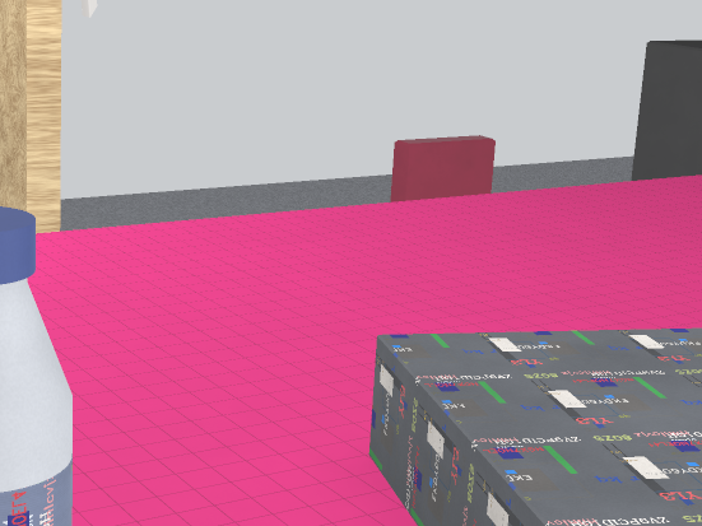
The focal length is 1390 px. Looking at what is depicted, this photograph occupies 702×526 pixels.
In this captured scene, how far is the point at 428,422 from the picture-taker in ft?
1.717

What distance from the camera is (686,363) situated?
1.890ft

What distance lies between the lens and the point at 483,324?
0.806 meters

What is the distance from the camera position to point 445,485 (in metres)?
0.506

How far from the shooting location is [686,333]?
61.8cm

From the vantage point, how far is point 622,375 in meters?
0.557

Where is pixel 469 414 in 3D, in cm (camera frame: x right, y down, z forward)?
(4.3, 5.5, 50.3)

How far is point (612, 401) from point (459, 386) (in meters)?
0.057

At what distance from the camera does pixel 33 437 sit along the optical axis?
0.332m

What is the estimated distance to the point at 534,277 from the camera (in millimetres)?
916

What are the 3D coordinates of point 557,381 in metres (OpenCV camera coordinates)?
(0.080, 0.046, 0.544)

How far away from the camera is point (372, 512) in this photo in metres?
0.548

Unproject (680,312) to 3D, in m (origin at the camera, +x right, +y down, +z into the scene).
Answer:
(0.200, 0.030, 0.855)
